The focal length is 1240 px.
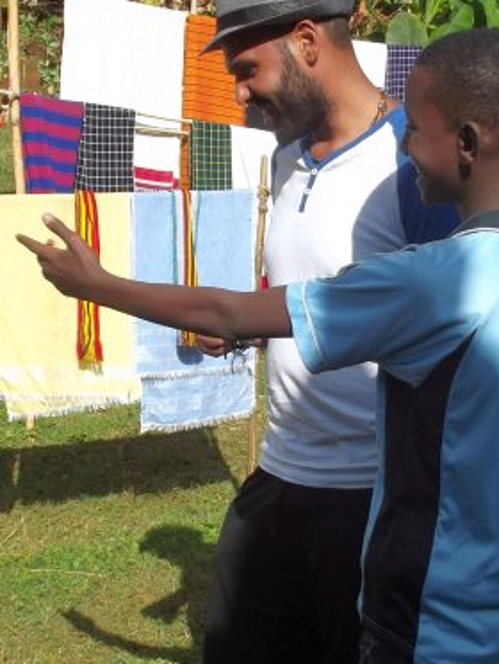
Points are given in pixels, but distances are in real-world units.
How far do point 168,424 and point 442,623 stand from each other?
3553 millimetres

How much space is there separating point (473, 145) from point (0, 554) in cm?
363

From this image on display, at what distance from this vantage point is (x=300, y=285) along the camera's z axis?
180 cm

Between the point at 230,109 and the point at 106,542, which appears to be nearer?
the point at 106,542

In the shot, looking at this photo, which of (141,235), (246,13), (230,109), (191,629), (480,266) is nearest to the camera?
(480,266)

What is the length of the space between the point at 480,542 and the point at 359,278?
43 centimetres

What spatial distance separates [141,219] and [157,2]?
295 inches

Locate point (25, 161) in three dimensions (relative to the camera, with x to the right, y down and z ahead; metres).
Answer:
(-0.93, -0.71, 5.26)

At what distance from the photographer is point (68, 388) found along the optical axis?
5042 millimetres

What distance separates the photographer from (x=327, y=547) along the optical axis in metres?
2.36

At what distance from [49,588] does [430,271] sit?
3254 mm

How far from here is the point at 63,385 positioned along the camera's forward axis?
5.03 m

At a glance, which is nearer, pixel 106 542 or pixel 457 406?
pixel 457 406

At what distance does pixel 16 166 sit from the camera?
5.23 metres

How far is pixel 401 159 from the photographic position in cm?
230

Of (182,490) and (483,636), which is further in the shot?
(182,490)

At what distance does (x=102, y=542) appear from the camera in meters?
5.15

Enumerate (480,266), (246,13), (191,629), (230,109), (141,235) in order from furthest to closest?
(230,109) → (141,235) → (191,629) → (246,13) → (480,266)

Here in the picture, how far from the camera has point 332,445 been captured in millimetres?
2369

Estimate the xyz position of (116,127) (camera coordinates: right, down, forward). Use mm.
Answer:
(-565, -869, 5396)

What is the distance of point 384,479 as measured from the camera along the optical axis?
189 centimetres

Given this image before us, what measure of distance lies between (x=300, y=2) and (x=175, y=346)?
9.67 ft

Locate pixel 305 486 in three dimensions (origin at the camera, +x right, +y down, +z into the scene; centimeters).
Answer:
(11, 30, 240)
